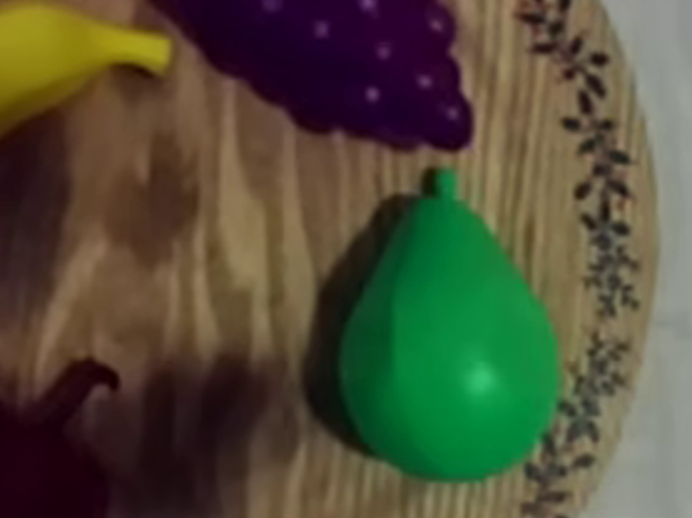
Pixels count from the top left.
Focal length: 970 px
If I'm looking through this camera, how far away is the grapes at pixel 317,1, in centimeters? Estimated at 25.2 centimeters.
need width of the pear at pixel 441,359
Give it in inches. I'd put it at 2.6 inches.
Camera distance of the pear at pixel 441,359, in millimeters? Looks like 263 millimeters.
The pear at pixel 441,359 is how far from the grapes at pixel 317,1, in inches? Somewhere around 4.2 inches.
